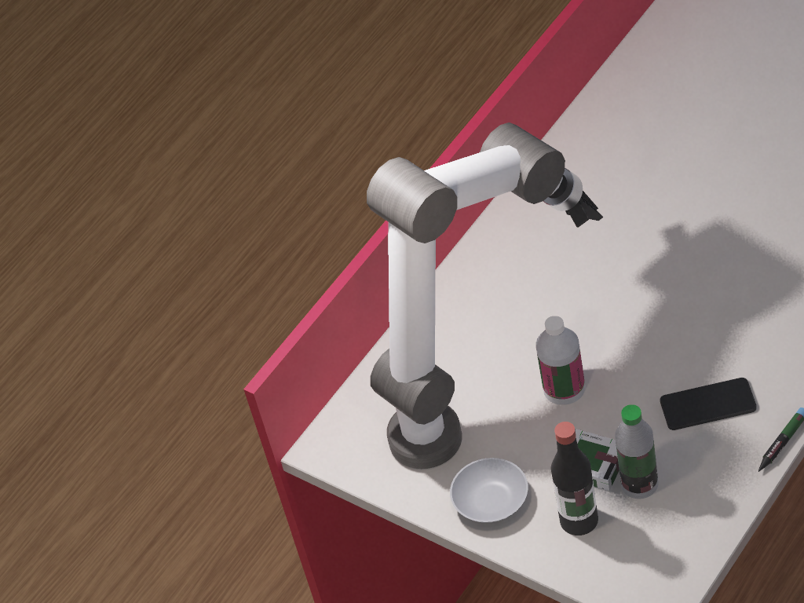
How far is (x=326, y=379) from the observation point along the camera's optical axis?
3595mm

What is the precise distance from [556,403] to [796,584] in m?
0.96

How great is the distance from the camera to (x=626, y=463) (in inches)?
131.63

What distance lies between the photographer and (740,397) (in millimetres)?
3492

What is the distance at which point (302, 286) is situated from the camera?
16.294 ft

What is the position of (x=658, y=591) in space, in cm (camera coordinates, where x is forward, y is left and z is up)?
(328.9, -38.6, -43.6)

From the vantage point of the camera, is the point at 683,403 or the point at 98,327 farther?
the point at 98,327

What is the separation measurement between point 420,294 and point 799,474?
143.9 cm

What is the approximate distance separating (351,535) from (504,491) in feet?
1.65

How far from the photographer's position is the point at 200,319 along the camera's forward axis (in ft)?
16.24

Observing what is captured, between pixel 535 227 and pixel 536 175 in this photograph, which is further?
pixel 535 227

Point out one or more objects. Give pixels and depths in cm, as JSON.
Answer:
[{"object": "phone", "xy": [707, 403], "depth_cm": 349.4}, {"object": "marker", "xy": [783, 439], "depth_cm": 341.6}]

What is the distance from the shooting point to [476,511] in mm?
3431

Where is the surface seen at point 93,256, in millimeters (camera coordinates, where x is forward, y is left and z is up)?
(5131, 723, 106)

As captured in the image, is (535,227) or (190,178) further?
(190,178)

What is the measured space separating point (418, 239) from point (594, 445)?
51.0 cm

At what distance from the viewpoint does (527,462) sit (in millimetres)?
3483

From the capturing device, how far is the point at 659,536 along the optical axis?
11.001 feet
